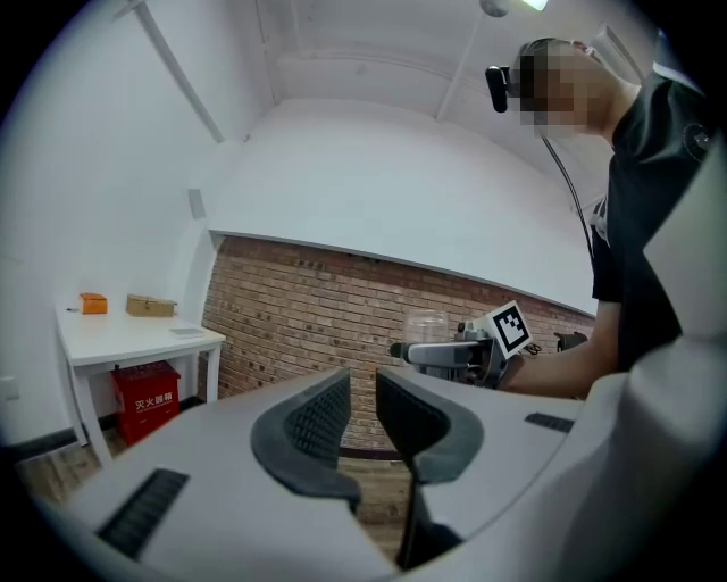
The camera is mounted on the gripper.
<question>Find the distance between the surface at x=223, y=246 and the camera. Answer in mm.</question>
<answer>In this image, the depth of the surface at x=223, y=246 is roughly 1099 millimeters.</answer>
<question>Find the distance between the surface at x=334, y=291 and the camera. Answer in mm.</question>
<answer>In this image, the depth of the surface at x=334, y=291 is roughly 1102 millimeters.</answer>
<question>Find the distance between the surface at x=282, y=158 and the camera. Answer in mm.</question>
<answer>In this image, the depth of the surface at x=282, y=158 is roughly 1046 millimeters.</answer>
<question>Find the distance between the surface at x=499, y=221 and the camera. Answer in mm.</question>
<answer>In this image, the depth of the surface at x=499, y=221 is roughly 1063 millimeters.</answer>
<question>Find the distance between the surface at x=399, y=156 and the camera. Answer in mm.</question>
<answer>In this image, the depth of the surface at x=399, y=156 is roughly 1080 millimeters.</answer>
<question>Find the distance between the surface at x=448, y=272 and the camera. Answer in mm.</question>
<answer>In this image, the depth of the surface at x=448, y=272 is roughly 1029 millimeters.</answer>
